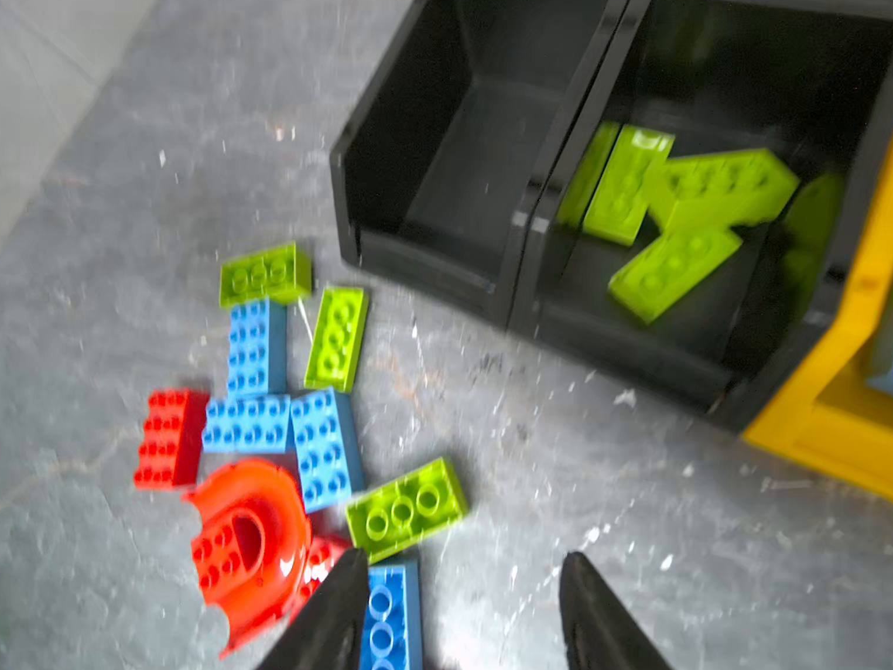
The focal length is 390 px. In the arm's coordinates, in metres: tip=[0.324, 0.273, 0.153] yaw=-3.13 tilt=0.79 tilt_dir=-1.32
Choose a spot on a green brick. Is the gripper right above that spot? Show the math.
Green brick: at (416, 505)
Spot straight below the gripper: (519, 511)
Error right in the picture ~ -0.057 m
Error up in the picture ~ 0.004 m
Picture right, in the arm's axes = (cos(yaw), sin(yaw)) = (cos(-3.13), sin(-3.13)) = (-1.000, -0.012)
Picture up, in the arm's axes = (-sin(yaw), cos(yaw)) = (0.012, -1.000)
Move = error right * picture right + error up * picture up = -0.057 * (-1.000, -0.012) + 0.004 * (0.012, -1.000) = (0.057, -0.003) m
New position = tip + move = (0.324, 0.273) + (0.057, -0.003) = (0.381, 0.270) m
Distance to move = sqrt(0.057**2 + (-0.003)**2) = 0.057 m
Lined up (within 0.02 m)? 0.057 >= 0.02, so no
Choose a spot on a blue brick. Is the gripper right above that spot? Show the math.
Blue brick: at (330, 471)
Spot straight below the gripper: (519, 511)
Error right in the picture ~ -0.111 m
Error up in the picture ~ 0.021 m
Picture right, in the arm's axes = (cos(yaw), sin(yaw)) = (cos(-3.13), sin(-3.13)) = (-1.000, -0.012)
Picture up, in the arm's axes = (-sin(yaw), cos(yaw)) = (0.012, -1.000)
Move = error right * picture right + error up * picture up = -0.111 * (-1.000, -0.012) + 0.021 * (0.012, -1.000) = (0.111, -0.020) m
New position = tip + move = (0.324, 0.273) + (0.111, -0.020) = (0.435, 0.253) m
Distance to move = sqrt(0.111**2 + (-0.020)**2) = 0.113 m
Lined up (within 0.02 m)? 0.113 >= 0.02, so no
